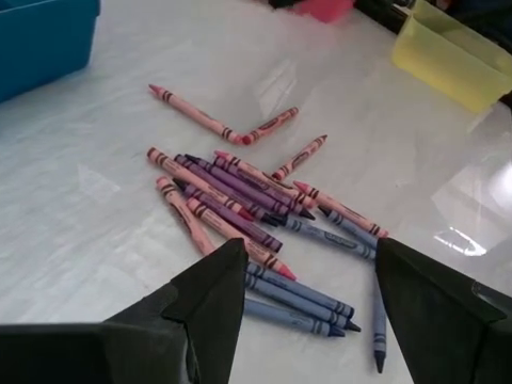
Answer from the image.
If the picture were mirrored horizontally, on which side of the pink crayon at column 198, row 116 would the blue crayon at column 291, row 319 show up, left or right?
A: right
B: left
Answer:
B: left
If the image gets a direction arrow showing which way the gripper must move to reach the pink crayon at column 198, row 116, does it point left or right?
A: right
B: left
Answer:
B: left
